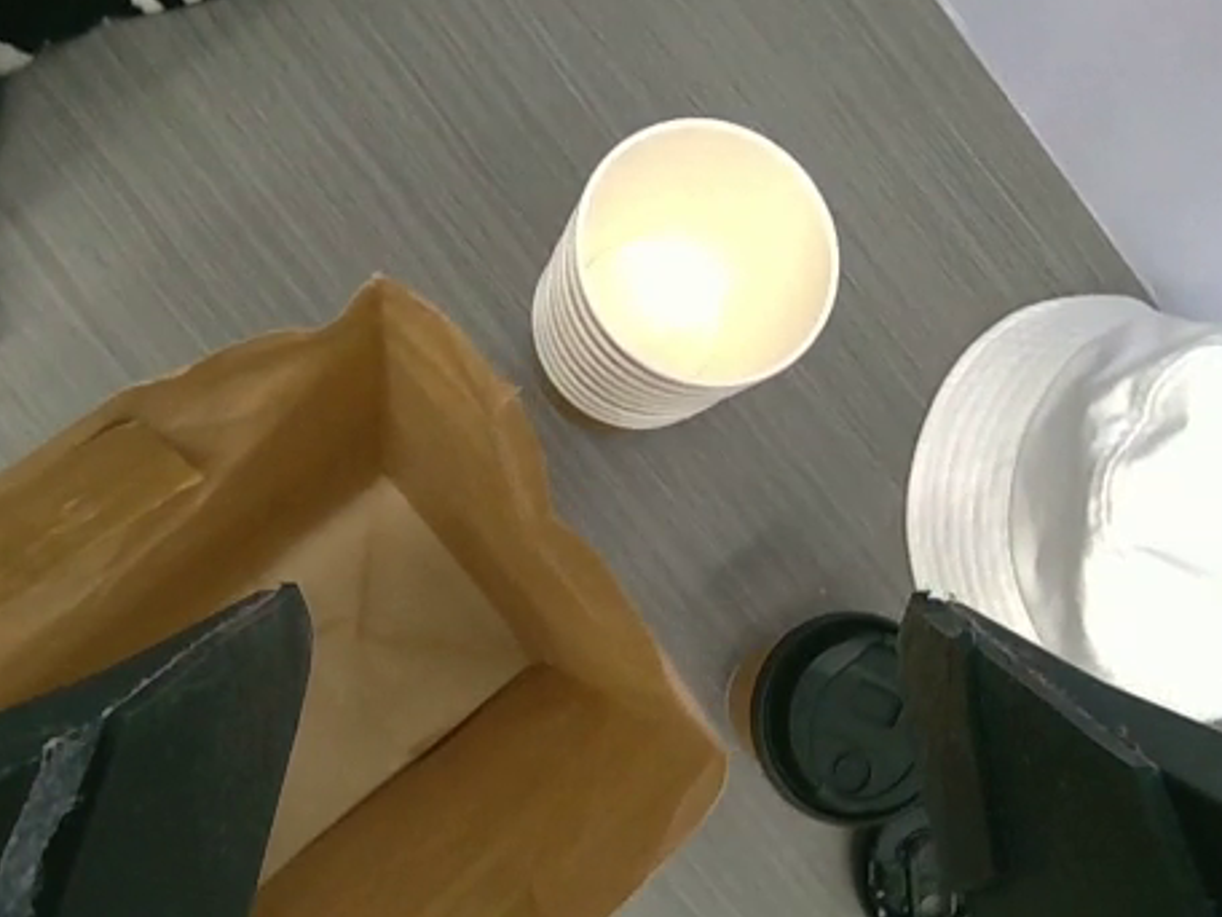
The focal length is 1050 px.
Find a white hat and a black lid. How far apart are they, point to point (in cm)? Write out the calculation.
White hat: at (1137, 486), depth ≈ 45.4 cm
Black lid: at (832, 741), depth ≈ 42.4 cm
Difference across the image ≈ 17.3 cm
Depth difference = 45.4 - 42.4 = 3.0 cm
Distance = √(difference across the image² + depth difference²) = √(17.3² + 3.0²) = 17.6 cm
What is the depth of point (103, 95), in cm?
49.3
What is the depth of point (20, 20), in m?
0.456
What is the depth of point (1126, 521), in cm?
45.5
